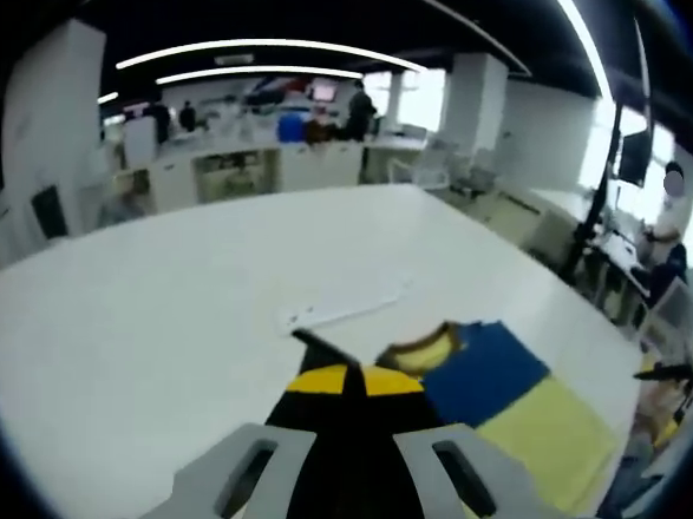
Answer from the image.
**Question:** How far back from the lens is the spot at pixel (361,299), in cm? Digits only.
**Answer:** 44.4

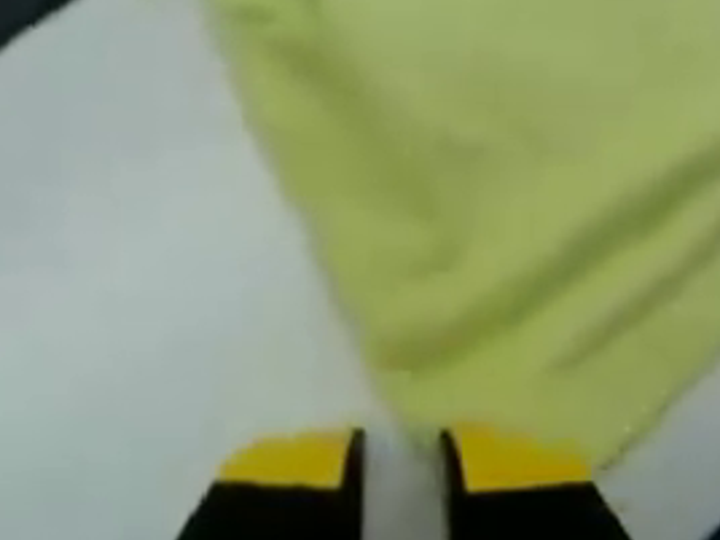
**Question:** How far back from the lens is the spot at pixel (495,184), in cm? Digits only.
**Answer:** 15.4

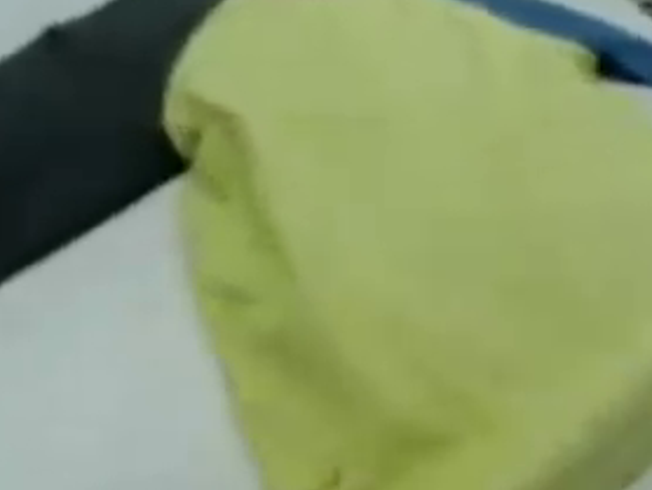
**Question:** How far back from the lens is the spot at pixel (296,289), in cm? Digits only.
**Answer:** 15.0

